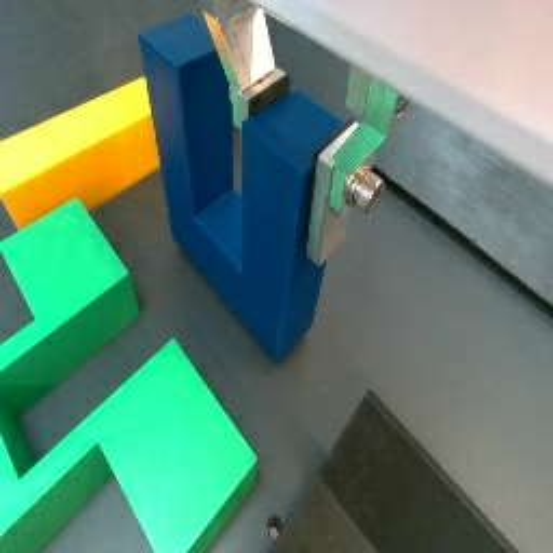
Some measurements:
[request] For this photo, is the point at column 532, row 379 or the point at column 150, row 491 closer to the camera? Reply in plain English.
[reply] The nearer to the camera, of the point at column 532, row 379 and the point at column 150, row 491, is the point at column 150, row 491.
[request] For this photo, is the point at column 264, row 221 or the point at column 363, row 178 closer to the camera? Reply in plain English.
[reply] The nearer to the camera, of the point at column 264, row 221 and the point at column 363, row 178, is the point at column 363, row 178.
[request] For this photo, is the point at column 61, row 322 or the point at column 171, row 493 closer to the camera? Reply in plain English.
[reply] The nearer to the camera, of the point at column 61, row 322 and the point at column 171, row 493, is the point at column 171, row 493.
